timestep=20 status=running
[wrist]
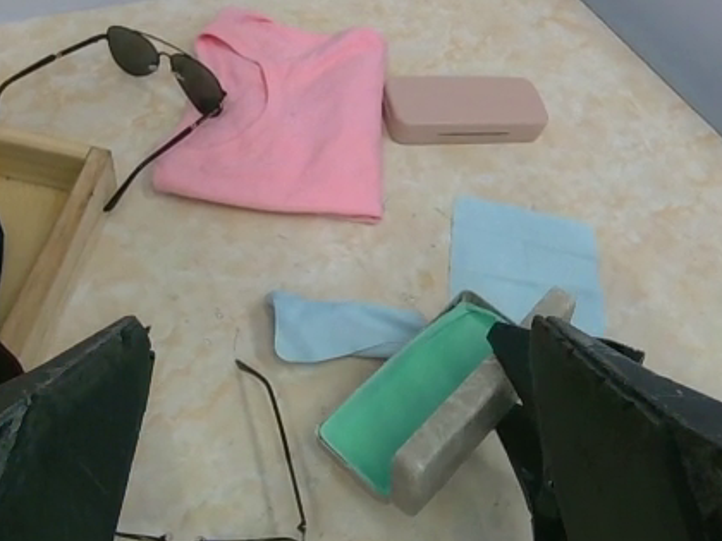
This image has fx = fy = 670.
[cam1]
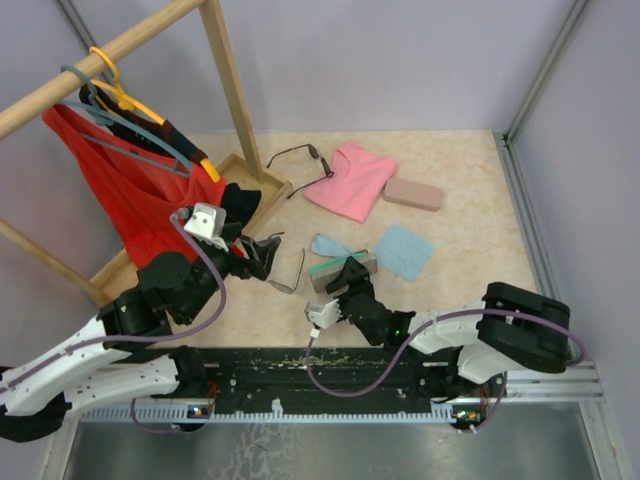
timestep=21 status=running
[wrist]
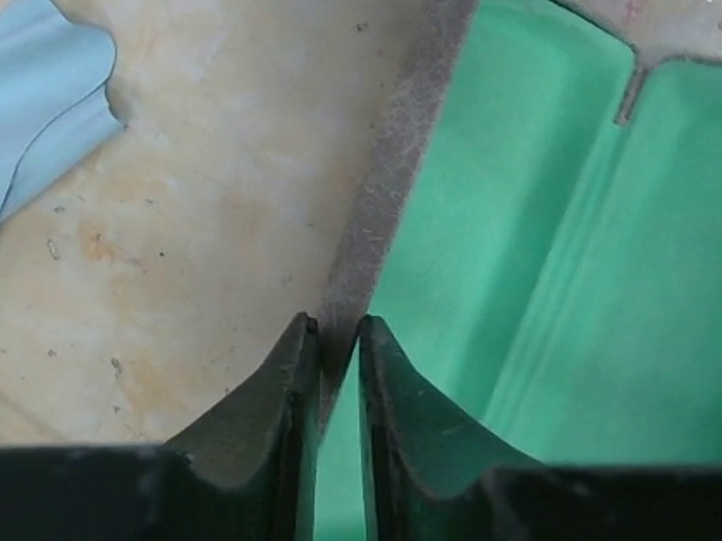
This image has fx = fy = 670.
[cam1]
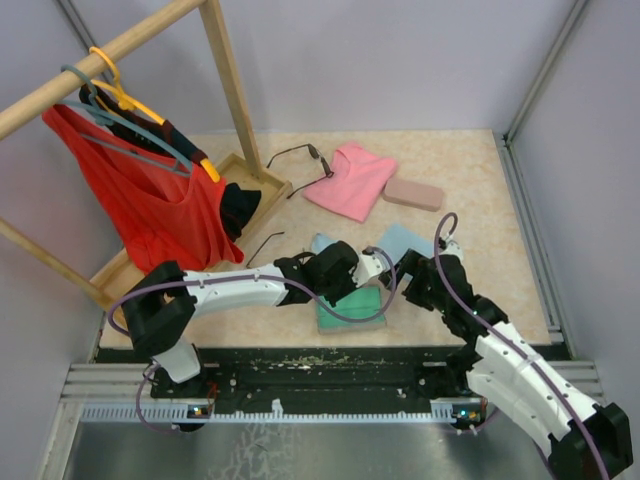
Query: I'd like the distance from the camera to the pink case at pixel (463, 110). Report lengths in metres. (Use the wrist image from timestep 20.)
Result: The distance between the lens and the pink case at pixel (463, 110) is 0.659 metres.
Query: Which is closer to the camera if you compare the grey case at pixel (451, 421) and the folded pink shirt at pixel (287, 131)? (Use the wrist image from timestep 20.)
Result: From the camera's viewpoint, the closer of the grey case at pixel (451, 421) and the folded pink shirt at pixel (287, 131) is the grey case.
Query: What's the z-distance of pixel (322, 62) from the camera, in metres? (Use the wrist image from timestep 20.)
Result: The depth of pixel (322, 62) is 0.666 metres.
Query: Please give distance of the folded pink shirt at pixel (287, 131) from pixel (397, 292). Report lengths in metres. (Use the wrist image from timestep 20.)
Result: The folded pink shirt at pixel (287, 131) and pixel (397, 292) are 0.180 metres apart.
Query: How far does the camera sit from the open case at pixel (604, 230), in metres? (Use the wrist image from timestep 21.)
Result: The distance between the lens and the open case at pixel (604, 230) is 0.178 metres.
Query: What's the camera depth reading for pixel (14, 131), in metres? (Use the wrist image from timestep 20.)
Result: The range from the camera to pixel (14, 131) is 0.508 metres.
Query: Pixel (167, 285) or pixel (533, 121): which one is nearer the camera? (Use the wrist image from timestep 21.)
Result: For pixel (167, 285) versus pixel (533, 121), closer to the camera is pixel (533, 121).
